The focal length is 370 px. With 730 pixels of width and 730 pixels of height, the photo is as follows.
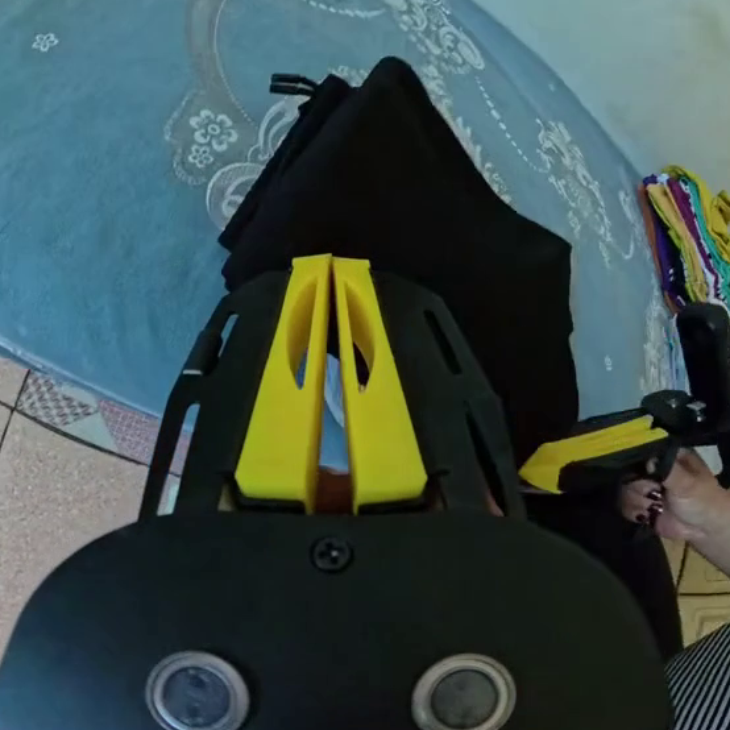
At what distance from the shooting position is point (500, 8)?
57.8 centimetres

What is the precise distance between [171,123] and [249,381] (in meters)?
0.240

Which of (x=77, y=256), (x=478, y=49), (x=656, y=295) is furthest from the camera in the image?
(x=656, y=295)

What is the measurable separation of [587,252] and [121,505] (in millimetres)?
938

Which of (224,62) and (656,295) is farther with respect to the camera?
(656,295)

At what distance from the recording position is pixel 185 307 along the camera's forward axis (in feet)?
0.667

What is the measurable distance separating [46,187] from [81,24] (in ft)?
0.580

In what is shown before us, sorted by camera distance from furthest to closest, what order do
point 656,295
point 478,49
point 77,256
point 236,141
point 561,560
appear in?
1. point 656,295
2. point 478,49
3. point 236,141
4. point 77,256
5. point 561,560

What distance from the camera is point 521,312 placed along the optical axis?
345 mm

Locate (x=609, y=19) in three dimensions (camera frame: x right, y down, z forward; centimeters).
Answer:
(63.9, -77.6, 52.0)

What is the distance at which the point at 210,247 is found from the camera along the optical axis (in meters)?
0.213

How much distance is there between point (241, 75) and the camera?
0.786ft

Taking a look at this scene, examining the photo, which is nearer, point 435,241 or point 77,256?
point 77,256

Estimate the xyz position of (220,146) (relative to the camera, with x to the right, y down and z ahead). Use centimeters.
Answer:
(-10.5, -15.4, 22.3)

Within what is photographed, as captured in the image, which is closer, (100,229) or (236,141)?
(100,229)

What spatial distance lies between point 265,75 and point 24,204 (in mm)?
231

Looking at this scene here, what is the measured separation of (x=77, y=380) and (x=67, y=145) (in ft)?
0.508

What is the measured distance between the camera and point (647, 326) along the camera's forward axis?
644 millimetres

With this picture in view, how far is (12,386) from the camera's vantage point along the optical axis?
0.507 metres

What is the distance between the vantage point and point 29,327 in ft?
0.527

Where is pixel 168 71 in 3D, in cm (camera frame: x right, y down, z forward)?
(-15.6, -22.5, 20.3)

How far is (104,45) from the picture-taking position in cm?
17.3

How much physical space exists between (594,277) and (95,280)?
25.05 inches
